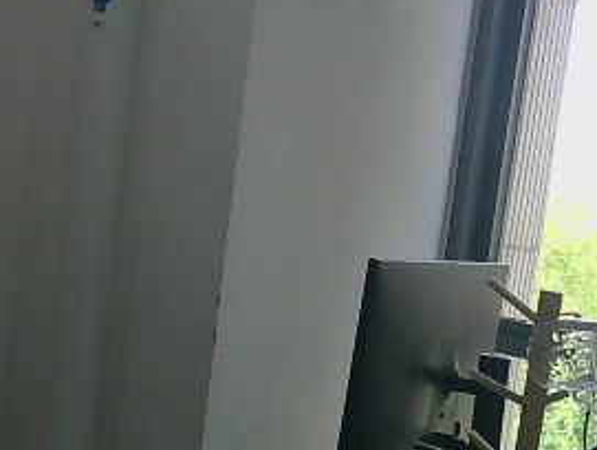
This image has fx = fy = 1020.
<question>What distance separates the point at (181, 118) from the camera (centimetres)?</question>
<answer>262.2</answer>
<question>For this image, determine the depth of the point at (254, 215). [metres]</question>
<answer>2.600</answer>
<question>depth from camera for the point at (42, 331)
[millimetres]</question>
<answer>2808</answer>
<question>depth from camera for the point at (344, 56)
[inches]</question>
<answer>109.2</answer>
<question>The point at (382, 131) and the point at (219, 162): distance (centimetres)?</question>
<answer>57.7</answer>
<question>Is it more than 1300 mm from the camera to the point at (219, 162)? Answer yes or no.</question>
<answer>yes</answer>
